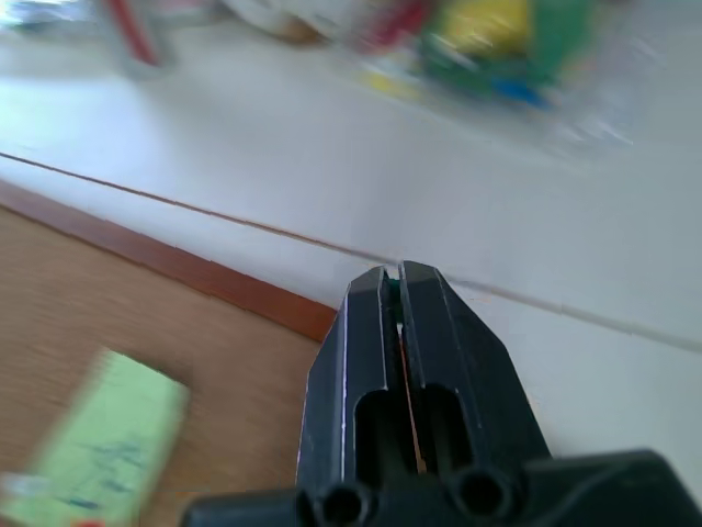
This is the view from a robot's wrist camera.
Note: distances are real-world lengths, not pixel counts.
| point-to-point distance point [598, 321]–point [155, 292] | 8.4 in |
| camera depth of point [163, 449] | 6.7 in |
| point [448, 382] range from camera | 2.4 in |
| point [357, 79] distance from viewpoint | 12.5 in |
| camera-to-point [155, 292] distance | 8.3 in |
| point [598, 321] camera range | 8.1 in |
